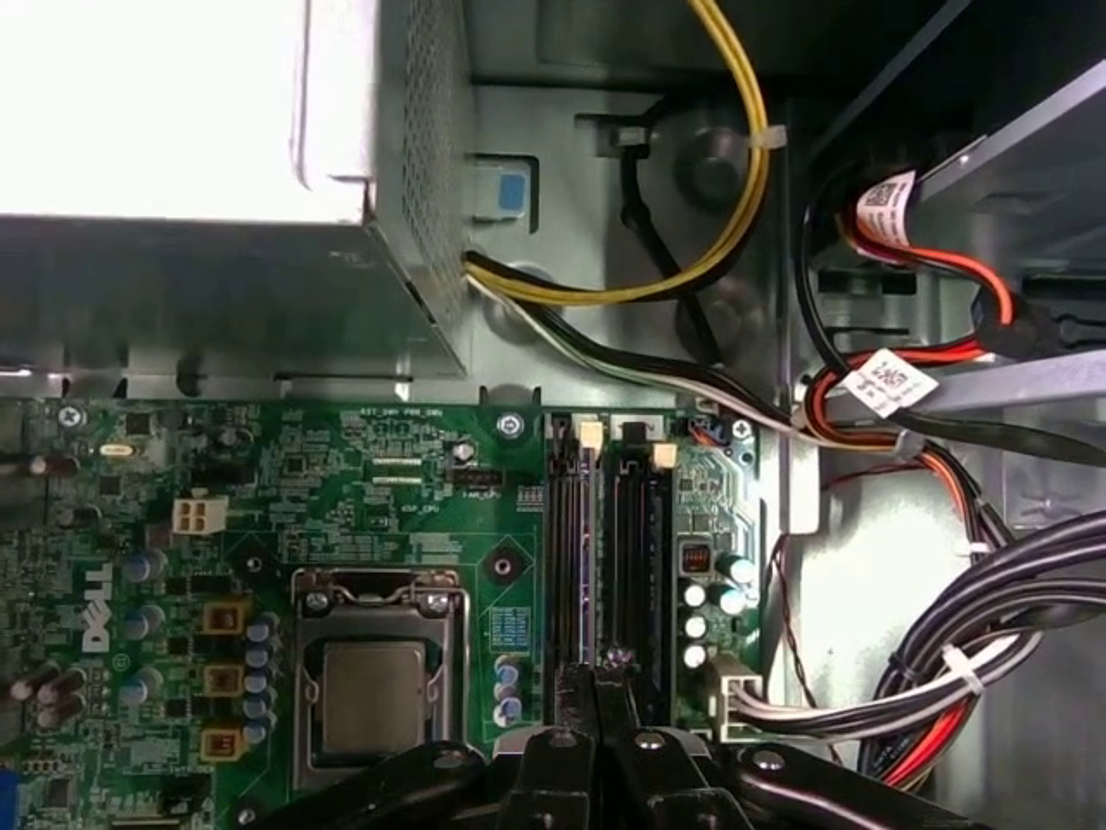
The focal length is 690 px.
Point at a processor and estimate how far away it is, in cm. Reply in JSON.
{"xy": [372, 694], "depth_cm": 20.2}
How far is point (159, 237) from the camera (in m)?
0.077
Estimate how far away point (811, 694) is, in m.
0.227
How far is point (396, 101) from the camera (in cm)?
8.5
